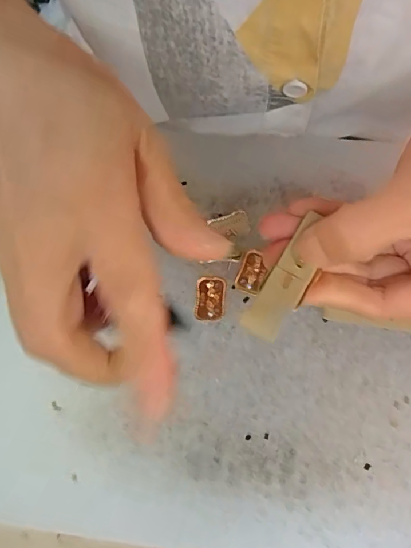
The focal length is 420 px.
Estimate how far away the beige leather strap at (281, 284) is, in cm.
16.7
